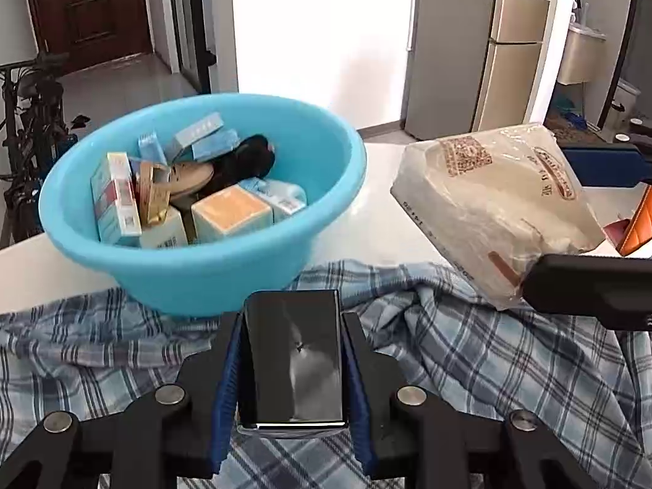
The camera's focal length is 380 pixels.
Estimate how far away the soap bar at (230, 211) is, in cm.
37.5
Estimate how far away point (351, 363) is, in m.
0.093
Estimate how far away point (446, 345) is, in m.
0.285
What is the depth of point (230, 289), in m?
0.291
